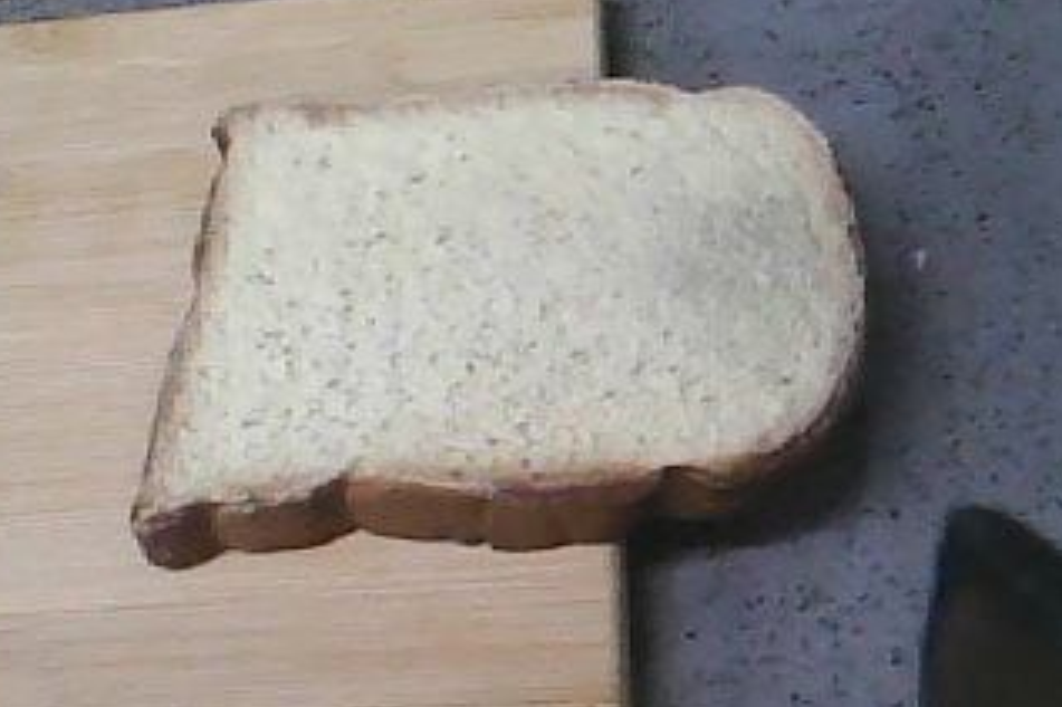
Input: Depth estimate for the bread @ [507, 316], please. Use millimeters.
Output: Approximately 324 millimeters.
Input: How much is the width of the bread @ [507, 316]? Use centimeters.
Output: Around 13.6 centimeters, I'd say.
